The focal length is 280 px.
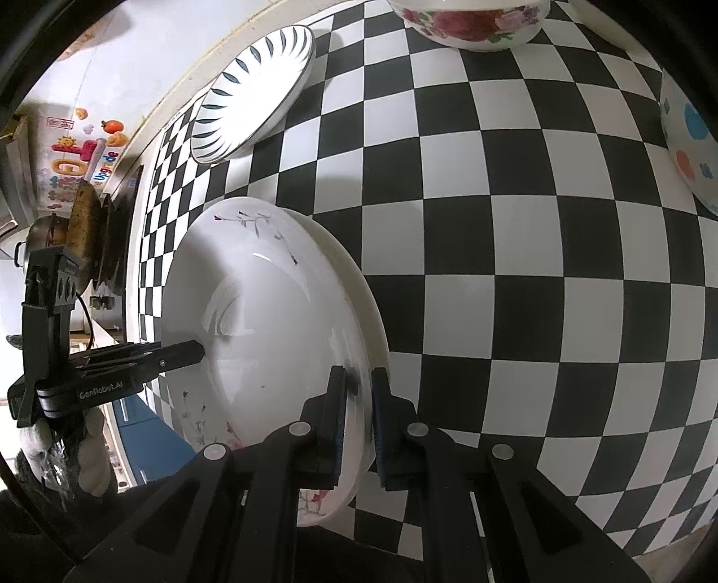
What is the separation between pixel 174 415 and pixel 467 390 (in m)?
0.394

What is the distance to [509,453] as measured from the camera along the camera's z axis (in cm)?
5.9

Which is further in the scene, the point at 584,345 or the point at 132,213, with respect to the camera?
the point at 132,213

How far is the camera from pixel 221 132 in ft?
0.819

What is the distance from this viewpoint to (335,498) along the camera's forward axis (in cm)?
11.4

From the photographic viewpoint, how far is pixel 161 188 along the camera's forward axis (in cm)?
34.5

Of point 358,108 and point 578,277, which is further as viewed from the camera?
point 358,108

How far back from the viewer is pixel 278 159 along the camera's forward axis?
0.210m

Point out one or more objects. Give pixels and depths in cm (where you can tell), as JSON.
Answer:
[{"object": "rose bowl", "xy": [466, 22]}, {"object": "leaf-rimmed plate", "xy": [251, 93], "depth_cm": 23.5}]

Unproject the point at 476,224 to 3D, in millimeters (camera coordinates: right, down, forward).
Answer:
(67, -45, 140)

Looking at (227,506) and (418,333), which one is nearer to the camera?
(227,506)

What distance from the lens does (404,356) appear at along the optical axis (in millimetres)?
162

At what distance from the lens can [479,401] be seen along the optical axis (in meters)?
0.140

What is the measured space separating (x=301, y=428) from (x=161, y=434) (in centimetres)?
134.4

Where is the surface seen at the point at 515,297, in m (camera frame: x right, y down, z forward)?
(0.086, -0.003, 0.131)

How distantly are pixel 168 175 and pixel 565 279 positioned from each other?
504mm

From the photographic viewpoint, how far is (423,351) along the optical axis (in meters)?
0.156

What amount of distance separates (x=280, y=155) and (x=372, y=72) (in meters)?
0.107
